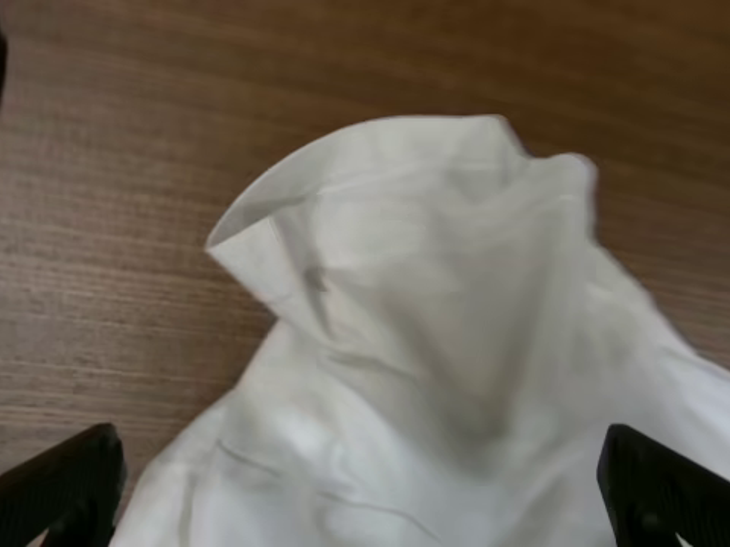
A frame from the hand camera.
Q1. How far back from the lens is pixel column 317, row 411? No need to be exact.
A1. 17 cm

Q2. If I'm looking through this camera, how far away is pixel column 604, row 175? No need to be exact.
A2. 21 cm

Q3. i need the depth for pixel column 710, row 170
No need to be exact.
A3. 22 cm

